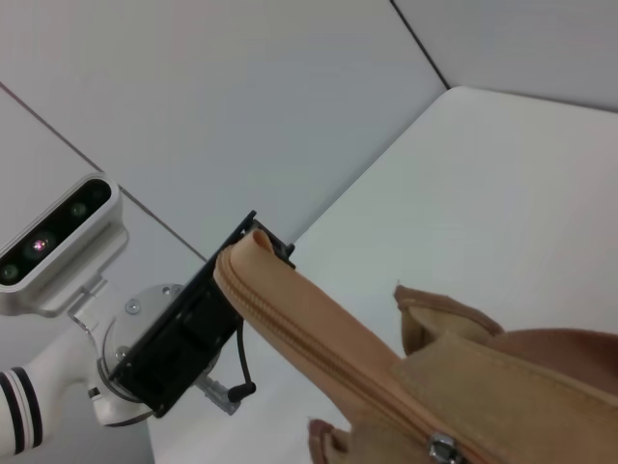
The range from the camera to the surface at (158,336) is 24 centimeters.
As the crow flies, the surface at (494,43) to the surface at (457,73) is 11 centimeters.
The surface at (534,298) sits 47 centimeters from the camera.
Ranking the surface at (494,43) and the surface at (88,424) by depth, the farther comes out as the surface at (88,424).
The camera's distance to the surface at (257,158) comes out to 75 centimeters.
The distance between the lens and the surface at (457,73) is 73 centimeters.
